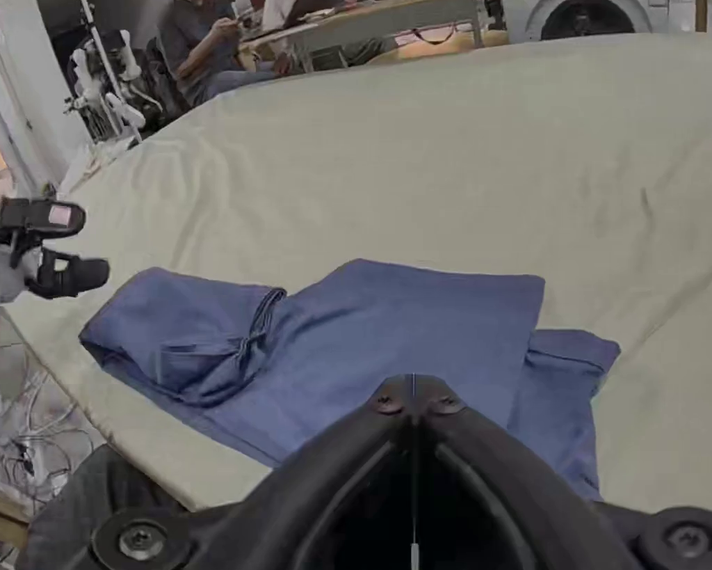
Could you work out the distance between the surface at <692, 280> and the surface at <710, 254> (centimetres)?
3.8 centimetres.
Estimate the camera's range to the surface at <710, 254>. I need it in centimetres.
22.7 centimetres.
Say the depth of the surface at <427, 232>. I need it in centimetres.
37.1 centimetres.
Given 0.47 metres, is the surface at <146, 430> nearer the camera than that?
Yes.
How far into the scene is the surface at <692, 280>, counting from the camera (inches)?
8.7 inches.
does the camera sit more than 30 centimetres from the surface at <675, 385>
No.
